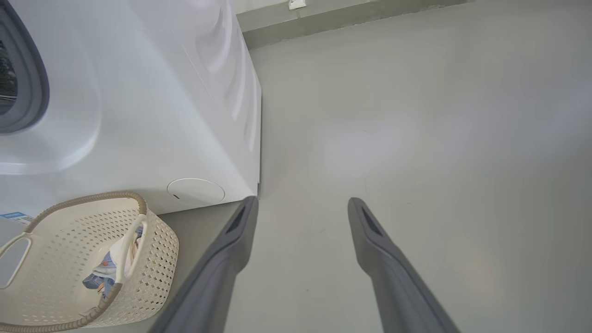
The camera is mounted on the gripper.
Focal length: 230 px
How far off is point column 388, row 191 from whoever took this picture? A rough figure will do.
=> 44 centimeters
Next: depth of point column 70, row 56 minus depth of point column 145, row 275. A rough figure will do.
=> -12 centimeters
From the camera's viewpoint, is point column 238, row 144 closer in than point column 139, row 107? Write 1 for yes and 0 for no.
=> 0
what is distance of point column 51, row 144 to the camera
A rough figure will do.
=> 33 centimeters
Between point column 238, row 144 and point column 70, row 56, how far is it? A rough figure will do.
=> 25 centimeters
